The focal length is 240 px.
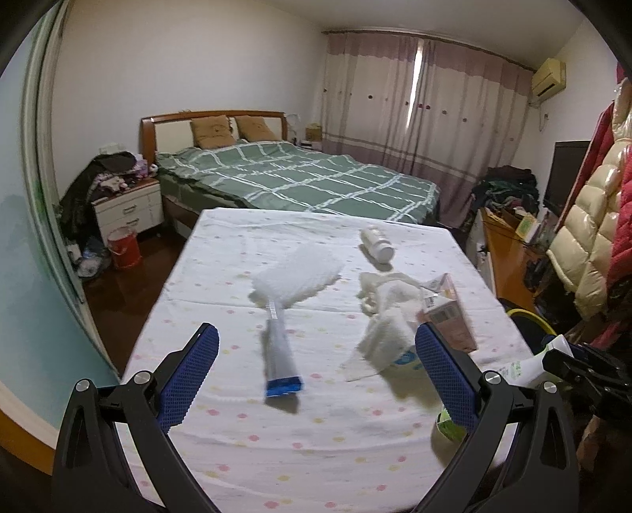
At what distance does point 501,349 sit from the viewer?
290 millimetres

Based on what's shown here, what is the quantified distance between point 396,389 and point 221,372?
199 mm

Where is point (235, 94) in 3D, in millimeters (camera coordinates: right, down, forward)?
(-887, -1805, 2167)

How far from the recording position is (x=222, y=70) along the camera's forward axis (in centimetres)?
186.4

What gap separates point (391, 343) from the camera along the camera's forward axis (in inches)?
9.89

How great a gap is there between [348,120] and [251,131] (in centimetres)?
144.7

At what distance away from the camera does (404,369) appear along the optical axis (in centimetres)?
25.1

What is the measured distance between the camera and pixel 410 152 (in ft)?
9.17

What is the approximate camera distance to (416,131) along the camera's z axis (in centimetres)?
264.0

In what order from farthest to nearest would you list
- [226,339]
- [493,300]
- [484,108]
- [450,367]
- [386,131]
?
[386,131] → [484,108] → [493,300] → [226,339] → [450,367]

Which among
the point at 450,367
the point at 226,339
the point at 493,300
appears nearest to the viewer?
the point at 450,367

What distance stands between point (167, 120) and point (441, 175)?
3110 mm

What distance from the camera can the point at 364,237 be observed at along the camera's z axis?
1.616ft

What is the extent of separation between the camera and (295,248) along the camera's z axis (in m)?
0.47

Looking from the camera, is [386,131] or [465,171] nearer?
[465,171]

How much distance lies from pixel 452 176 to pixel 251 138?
2.44 metres

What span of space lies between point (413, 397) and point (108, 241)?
1.89 metres

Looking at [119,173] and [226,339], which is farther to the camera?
[119,173]

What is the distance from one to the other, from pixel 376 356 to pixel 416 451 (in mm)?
126

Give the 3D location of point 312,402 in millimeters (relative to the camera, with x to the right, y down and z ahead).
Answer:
(-3, 150, 219)

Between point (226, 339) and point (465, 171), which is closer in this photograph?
point (226, 339)

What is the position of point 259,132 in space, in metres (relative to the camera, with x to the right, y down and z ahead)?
(-0.635, -1.395, 2.428)

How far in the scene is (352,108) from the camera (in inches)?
115.50
